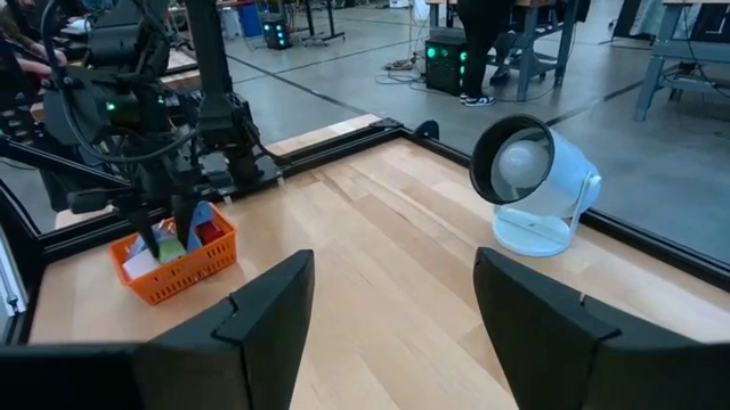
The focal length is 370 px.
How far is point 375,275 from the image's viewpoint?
500mm

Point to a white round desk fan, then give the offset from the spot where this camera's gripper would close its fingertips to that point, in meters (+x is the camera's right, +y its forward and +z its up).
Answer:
[530, 187], offset (0.190, 0.332, 0.036)

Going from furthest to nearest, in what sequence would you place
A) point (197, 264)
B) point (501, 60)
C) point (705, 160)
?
point (501, 60), point (705, 160), point (197, 264)

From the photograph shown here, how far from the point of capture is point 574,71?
3968 millimetres

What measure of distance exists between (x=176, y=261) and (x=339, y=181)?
0.338 metres

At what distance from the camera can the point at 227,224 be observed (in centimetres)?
53.1

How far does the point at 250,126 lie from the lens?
681 mm

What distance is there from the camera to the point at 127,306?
1.626 feet

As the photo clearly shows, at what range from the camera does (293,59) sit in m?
5.378

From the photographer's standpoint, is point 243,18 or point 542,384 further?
point 243,18

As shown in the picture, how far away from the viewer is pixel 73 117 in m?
0.358

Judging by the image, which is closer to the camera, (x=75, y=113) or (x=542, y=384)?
(x=542, y=384)

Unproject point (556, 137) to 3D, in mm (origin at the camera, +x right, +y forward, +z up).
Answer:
(211, 404, 71)

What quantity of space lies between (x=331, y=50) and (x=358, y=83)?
1.681m

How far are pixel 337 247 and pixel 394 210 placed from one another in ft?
0.410

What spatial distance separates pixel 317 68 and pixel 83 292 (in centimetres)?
493.6

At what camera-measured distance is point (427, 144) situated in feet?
2.646

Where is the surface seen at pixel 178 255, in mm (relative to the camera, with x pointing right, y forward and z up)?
(-241, 482, -70)
